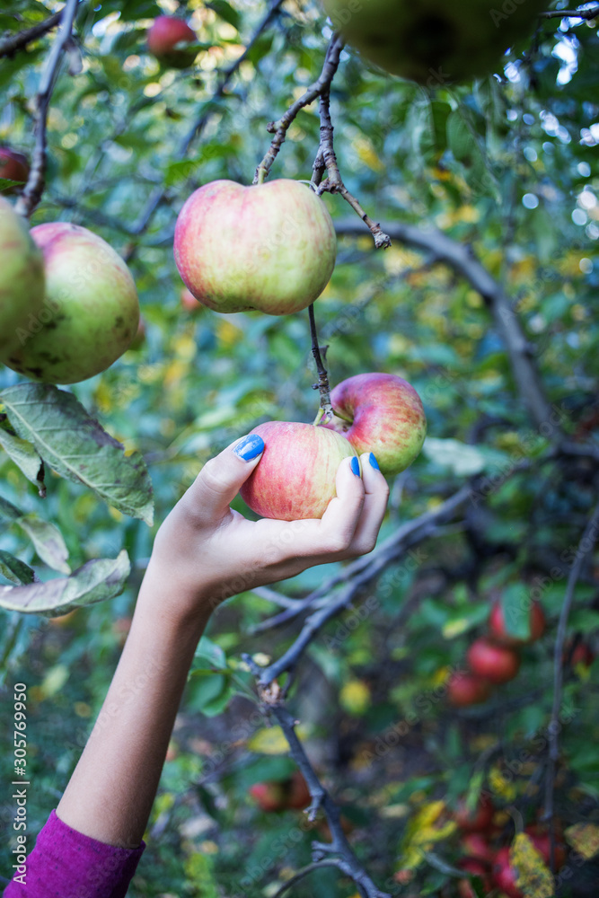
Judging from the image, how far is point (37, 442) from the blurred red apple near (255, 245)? 14.0 cm
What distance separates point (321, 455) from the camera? 38.6 cm
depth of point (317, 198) 36.8 cm
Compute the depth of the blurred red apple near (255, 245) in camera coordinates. 35.9 cm
